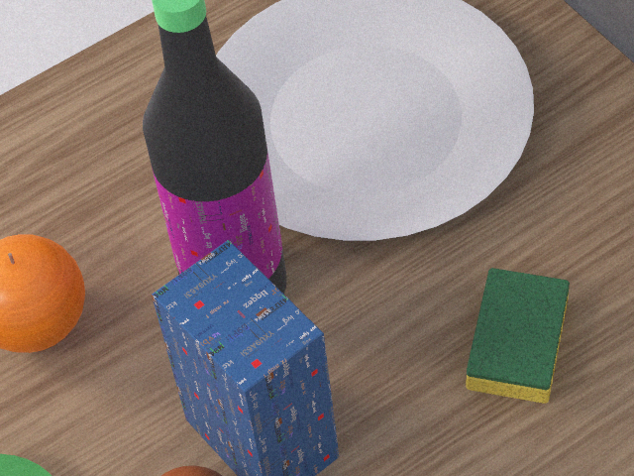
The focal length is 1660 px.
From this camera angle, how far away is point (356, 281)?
1191mm

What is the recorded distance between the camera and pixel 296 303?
3.883ft

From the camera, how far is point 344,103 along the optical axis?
1.28 metres

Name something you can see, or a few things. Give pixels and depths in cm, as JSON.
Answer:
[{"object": "box", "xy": [248, 367], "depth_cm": 97.1}, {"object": "bottle", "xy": [209, 149], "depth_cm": 101.8}]

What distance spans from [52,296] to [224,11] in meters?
0.34

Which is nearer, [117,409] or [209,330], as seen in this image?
[209,330]

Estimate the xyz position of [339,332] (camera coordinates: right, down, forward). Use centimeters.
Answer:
(1.6, 6.7, 116.7)

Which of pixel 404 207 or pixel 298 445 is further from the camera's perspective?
pixel 404 207

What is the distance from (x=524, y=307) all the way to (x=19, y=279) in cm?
34.5

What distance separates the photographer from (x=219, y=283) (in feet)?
3.30

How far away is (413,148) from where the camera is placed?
125.2 centimetres

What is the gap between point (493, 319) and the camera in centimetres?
113.5

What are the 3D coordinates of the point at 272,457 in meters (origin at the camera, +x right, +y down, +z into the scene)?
(-0.028, 0.138, 1.042)

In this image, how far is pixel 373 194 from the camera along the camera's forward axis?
1.23 metres

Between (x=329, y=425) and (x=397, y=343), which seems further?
(x=397, y=343)

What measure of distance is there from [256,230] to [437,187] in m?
0.18

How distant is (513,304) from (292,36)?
0.31 meters

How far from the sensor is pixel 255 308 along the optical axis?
0.99 m
